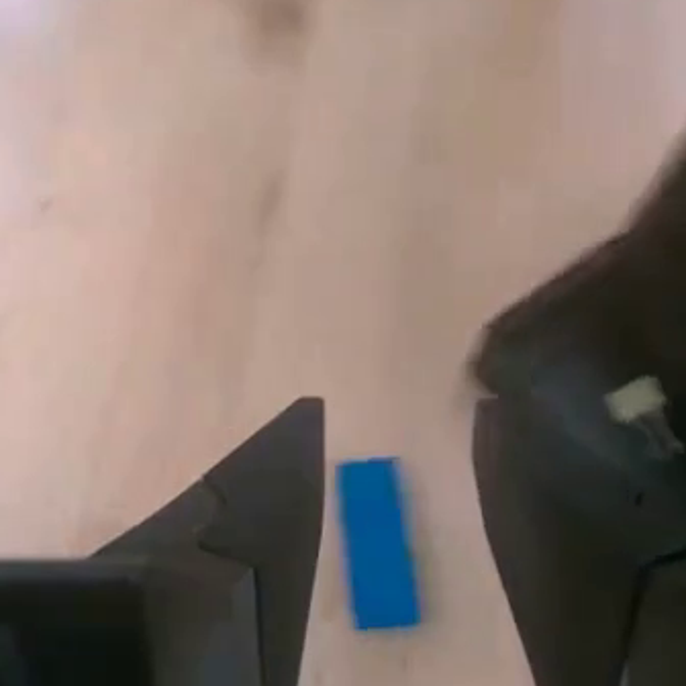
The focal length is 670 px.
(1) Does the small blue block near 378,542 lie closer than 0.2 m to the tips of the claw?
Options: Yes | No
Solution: Yes
